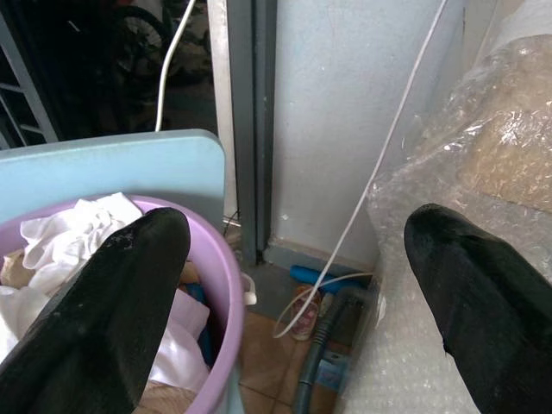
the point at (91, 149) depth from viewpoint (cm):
42
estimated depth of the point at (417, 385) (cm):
25
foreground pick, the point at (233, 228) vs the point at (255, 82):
point at (255, 82)
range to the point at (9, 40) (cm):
89
